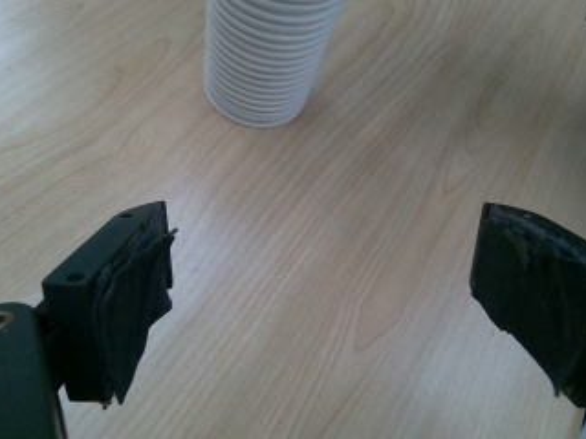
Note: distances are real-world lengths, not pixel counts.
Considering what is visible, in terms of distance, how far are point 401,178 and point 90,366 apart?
23.7 cm

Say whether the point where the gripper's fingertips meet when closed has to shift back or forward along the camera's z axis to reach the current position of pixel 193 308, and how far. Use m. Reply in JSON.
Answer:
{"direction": "forward", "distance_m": 0.088}

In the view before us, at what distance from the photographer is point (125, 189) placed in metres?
0.222

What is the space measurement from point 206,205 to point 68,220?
0.073 metres

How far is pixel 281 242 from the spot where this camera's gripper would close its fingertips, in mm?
117

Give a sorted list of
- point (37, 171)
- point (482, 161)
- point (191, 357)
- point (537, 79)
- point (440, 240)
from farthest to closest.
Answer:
1. point (537, 79)
2. point (482, 161)
3. point (440, 240)
4. point (37, 171)
5. point (191, 357)

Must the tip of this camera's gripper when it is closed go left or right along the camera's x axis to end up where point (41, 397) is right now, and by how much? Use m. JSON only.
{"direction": "left", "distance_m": 0.037}

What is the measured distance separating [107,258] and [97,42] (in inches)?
9.98

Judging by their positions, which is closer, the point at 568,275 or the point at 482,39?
the point at 568,275

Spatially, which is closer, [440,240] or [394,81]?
[440,240]

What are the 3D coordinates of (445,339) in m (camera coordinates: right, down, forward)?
(0.086, 0.068, 0.226)

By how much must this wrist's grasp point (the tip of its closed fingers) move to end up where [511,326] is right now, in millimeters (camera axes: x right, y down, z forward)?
(41, 16, -26)

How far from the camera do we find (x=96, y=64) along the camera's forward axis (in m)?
0.256

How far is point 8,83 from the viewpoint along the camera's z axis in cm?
23.5

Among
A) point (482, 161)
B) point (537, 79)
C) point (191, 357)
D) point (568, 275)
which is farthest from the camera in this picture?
point (537, 79)

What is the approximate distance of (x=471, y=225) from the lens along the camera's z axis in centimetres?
26.6

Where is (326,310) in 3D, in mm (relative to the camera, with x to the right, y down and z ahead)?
(18, 50, 218)

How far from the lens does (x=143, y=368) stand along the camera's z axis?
18.4 centimetres

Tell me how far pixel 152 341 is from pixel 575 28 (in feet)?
1.594

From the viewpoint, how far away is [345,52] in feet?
1.031

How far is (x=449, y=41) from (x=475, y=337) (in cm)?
25.7

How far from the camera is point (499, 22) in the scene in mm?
381

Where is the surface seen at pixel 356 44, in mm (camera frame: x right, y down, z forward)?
(51, -141, 322)

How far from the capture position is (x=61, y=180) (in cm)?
21.6

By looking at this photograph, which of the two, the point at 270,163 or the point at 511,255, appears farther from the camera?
the point at 270,163

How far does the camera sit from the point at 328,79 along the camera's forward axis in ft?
0.973

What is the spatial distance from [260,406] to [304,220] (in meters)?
0.105
